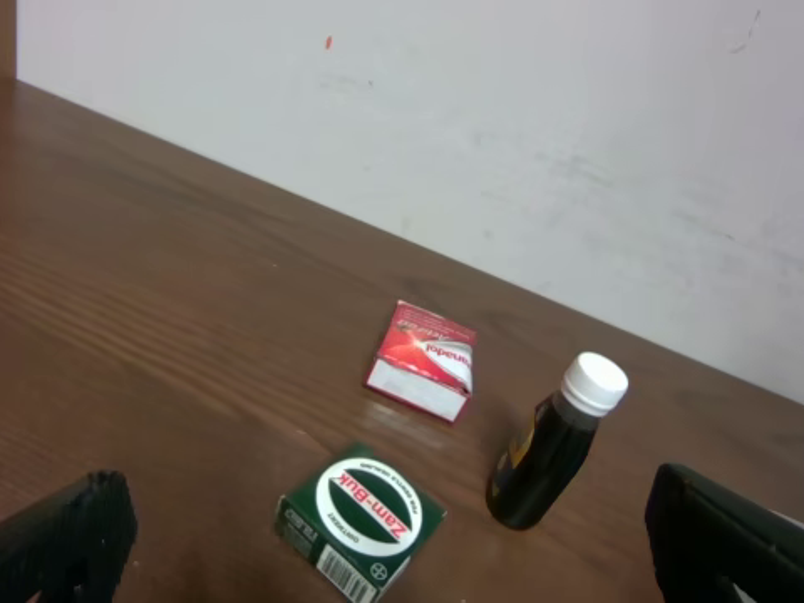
Prompt: Which of these two is farther away from the gripper's fingertips: the dark bottle or the red box at (419, 374)?
a: the red box
b: the dark bottle
Response: a

Prompt: The white cap at (595, 379) vs. the green Zam-Buk box at (357, 518): which is farther from the gripper fingertips?
a: the green Zam-Buk box
b: the white cap
Response: b

